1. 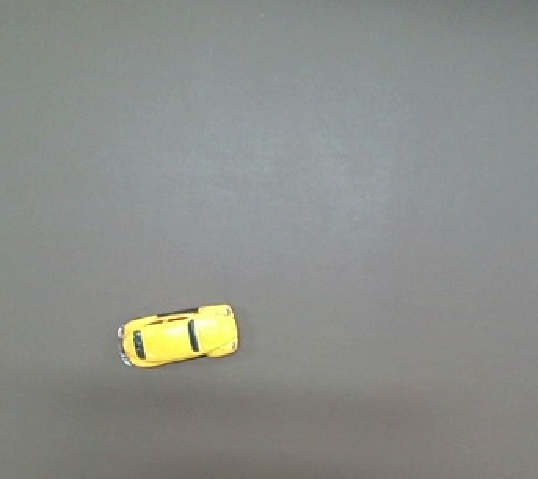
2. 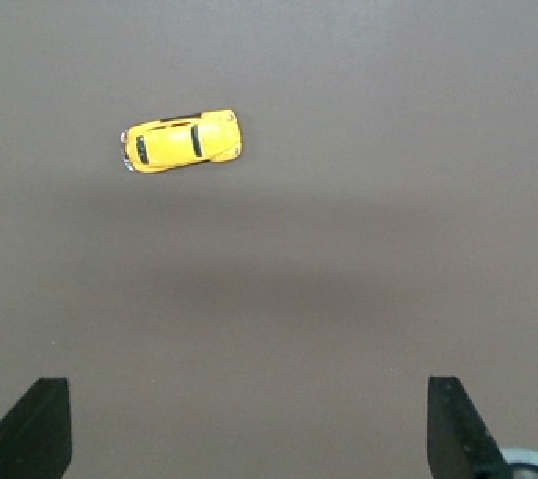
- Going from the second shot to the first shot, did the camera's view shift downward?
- no
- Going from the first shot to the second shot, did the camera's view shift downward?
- yes
